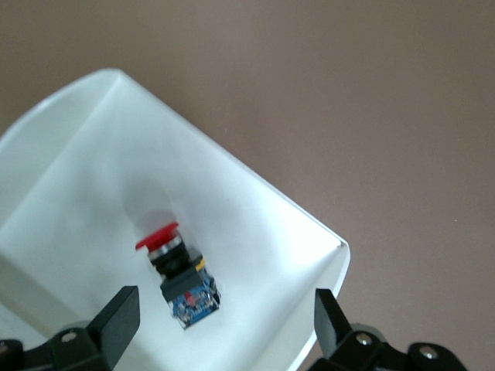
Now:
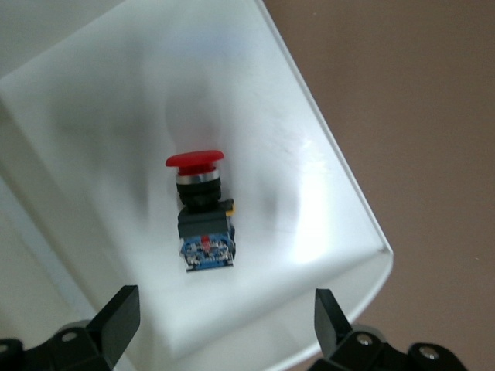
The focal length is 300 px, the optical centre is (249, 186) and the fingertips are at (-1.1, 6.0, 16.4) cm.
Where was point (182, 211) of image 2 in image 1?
[164, 280]
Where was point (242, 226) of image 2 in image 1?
[219, 272]
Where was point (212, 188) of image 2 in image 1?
[178, 252]
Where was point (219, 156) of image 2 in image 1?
[174, 225]
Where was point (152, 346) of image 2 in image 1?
out of view
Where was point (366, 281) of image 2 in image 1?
[335, 276]
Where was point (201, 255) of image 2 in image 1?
[190, 310]
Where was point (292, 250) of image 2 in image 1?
[269, 274]
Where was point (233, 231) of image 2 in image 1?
[211, 280]
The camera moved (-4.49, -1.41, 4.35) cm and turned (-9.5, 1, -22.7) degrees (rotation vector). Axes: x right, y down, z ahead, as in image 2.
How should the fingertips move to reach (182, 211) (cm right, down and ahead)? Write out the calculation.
Match in image 1: (164, 280)
Lens distortion: small
Without the rotation = (164, 280) rotated by (9.5, -1, 22.7) degrees = (141, 190)
Parallax in x = 141 − 182 = -41 px
Pixels from centre = 141 − 249 = -108 px
Depth = (focal length × move right − pixels from centre × move ahead) ÷ parallax = (300 × (-4.49) − (-108) × 4.35) ÷ (-41) = (-1347 − (-469.8)) ÷ (-41) = -877.2 ÷ (-41) = 21.4 cm
Right of the camera = (x − centre x) × depth ÷ focal length = (182 − 249) × 21.4 ÷ 300 = -4.8 cm
Down from the camera = (y − centre y) × depth ÷ focal length = (211 − 186) × 21.4 ÷ 300 = 1.8 cm
From the fingertips = (right, down, depth) − fingertips = (-4.8, 1.8, 21.4) − (-1.1, 6.0, 16.4) = (-3.7, -4.2, 5.0) cm
Would closing now pinch that exact spot? no
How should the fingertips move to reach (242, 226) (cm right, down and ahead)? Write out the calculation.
Match in image 1: (219, 272)
Lens distortion: small
Without the rotation = (219, 272) rotated by (9.5, -1, 22.7) degrees = (194, 203)
Parallax in x = 194 − 242 = -48 px
Pixels from centre = 194 − 249 = -55 px
Depth = (focal length × move right − pixels from centre × move ahead) ÷ parallax = (300 × (-4.49) − (-55) × 4.35) ÷ (-48) = (-1347 − (-239.25)) ÷ (-48) = -1107.75 ÷ (-48) = 23.1 cm
Right of the camera = (x − centre x) × depth ÷ focal length = (242 − 249) × 23.1 ÷ 300 = -0.5 cm
Down from the camera = (y − centre y) × depth ÷ focal length = (226 − 186) × 23.1 ÷ 300 = 3.1 cm
From the fingertips = (right, down, depth) − fingertips = (-0.5, 3.1, 23.1) − (-1.1, 6.0, 16.4) = (0.6, -2.9, 6.7) cm
Would closing now pinch that exact spot? no
